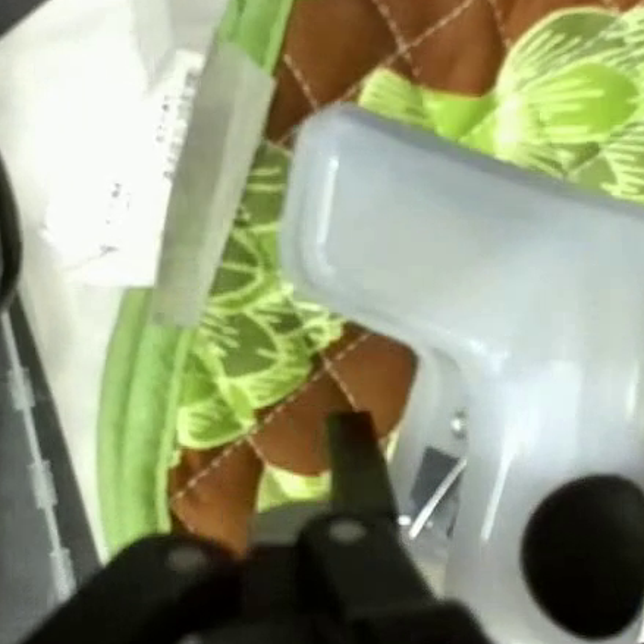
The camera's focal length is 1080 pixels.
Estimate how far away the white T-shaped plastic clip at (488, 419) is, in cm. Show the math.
True span: about 6.0 cm
Edge pixels: (444, 563), (563, 182)
Apparent span = sqrt((563 - 444)^2 + (563 - 182)^2) = 399 px
Distance from the camera = focal length * true span / apparent span = 1080 * 6.0 / 399 = 16.2 cm
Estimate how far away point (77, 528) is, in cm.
24.9
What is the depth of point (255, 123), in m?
0.191
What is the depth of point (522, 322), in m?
0.156
